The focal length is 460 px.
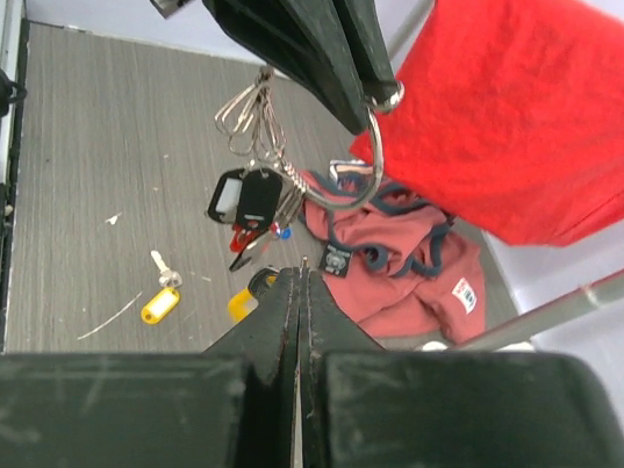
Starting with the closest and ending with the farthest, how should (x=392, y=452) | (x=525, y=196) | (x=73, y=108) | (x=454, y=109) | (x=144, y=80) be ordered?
1. (x=392, y=452)
2. (x=454, y=109)
3. (x=525, y=196)
4. (x=73, y=108)
5. (x=144, y=80)

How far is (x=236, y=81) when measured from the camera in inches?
28.94

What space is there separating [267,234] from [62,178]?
1.209 feet

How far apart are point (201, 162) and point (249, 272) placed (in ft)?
0.569

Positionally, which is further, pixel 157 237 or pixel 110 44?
pixel 110 44

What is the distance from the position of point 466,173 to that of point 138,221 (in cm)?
38.9

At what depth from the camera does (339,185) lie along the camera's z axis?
0.682 meters

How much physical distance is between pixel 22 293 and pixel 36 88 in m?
0.283

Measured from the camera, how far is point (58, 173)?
20.82 inches

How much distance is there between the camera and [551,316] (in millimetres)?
441

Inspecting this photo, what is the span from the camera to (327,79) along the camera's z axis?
17.4 centimetres

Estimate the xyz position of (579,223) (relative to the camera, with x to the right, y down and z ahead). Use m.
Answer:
(0.315, -0.012, 0.537)

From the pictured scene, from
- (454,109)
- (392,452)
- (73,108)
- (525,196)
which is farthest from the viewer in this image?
(73,108)

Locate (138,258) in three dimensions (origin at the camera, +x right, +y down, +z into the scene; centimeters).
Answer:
(-19.8, 2.8, 51.9)

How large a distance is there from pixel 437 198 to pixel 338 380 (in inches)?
21.63

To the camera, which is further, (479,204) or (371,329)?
(371,329)

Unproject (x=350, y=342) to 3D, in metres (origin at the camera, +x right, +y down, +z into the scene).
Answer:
(0.007, 0.020, 0.085)

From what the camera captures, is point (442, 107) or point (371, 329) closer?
point (442, 107)

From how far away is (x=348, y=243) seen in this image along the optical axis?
61.2cm

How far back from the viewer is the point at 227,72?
2.418 feet

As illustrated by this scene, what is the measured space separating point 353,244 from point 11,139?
17.11 inches

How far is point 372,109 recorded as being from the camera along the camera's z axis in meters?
0.181

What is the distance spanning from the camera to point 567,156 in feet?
1.555
